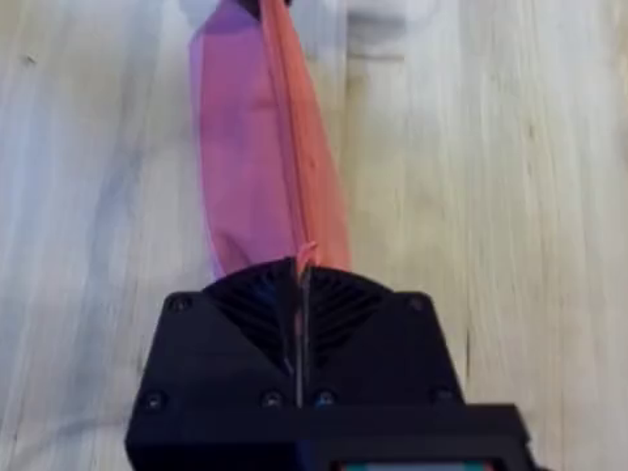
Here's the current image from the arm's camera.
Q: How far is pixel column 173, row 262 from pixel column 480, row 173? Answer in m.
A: Approximately 0.230 m.
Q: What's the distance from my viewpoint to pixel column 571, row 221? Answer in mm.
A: Roughly 364 mm.
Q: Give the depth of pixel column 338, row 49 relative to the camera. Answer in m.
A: Estimated at 0.364 m.
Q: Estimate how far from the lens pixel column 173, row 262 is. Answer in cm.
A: Approximately 30.8 cm.
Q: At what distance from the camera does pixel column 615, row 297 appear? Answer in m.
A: Depth: 0.355 m.
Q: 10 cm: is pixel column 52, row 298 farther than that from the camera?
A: yes
